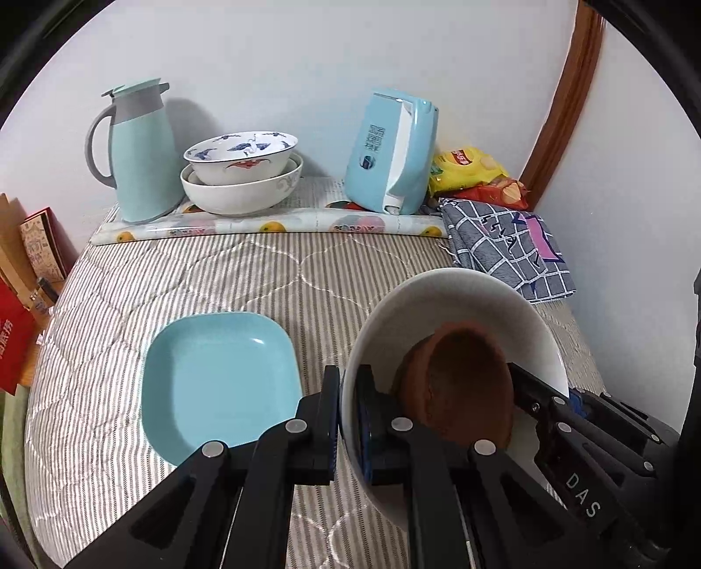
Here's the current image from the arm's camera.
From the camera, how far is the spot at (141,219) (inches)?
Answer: 13.2 inches
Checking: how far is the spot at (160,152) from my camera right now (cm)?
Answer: 29.2 centimetres
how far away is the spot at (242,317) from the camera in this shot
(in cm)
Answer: 23.9 centimetres
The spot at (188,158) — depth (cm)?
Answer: 29.2 centimetres
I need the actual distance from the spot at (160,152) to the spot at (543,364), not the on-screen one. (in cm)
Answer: 51.0 centimetres
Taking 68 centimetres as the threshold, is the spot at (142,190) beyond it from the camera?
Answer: no
